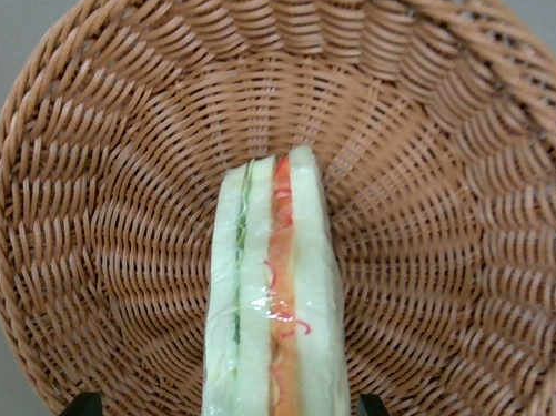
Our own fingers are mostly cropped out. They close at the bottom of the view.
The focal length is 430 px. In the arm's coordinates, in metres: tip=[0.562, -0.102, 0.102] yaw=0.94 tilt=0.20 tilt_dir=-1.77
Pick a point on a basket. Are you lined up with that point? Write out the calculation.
Basket: pixel (440, 212)
Spot straight below the gripper: (232, 399)
Offset right in the picture ≈ 0.087 m
Offset up in the picture ≈ 0.061 m
Picture right, in the arm's axes = (cos(yaw), sin(yaw)) = (cos(0.94), sin(0.94)) = (0.590, 0.808)
Picture up, in the arm's axes = (-sin(yaw), cos(yaw)) = (-0.808, 0.590)
Move = offset right × picture right + offset up × picture up = 0.087 × (0.590, 0.808) + 0.061 × (-0.808, 0.590) = (0.002, 0.106) m
New position = tip + move = (0.562, -0.102) + (0.002, 0.106) = (0.564, 0.004) m
Distance to move = √(0.002² + 0.106²) = 0.106 m
Lined up (within 0.02 m)? 0.106 ≥ 0.02, so no
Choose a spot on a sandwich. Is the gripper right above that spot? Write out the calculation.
Sandwich: pixel (273, 345)
Spot straight below the gripper: (232, 399)
Offset right in the picture ≈ 0.015 m
Offset up in the picture ≈ 0.021 m
Picture right, in the arm's axes = (cos(yaw), sin(yaw)) = (cos(0.94), sin(0.94)) = (0.590, 0.808)
Picture up, in the arm's axes = (-sin(yaw), cos(yaw)) = (-0.808, 0.590)
Move = offset right × picture right + offset up × picture up = 0.015 × (0.590, 0.808) + 0.021 × (-0.808, 0.590) = (-0.008, 0.025) m
New position = tip + move = (0.562, -0.102) + (-0.008, 0.025) = (0.554, -0.077) m
Distance to move = √((-0.008)² + 0.025²) = 0.026 m
Lined up (within 0.02 m)? 0.026 ≥ 0.02, so no
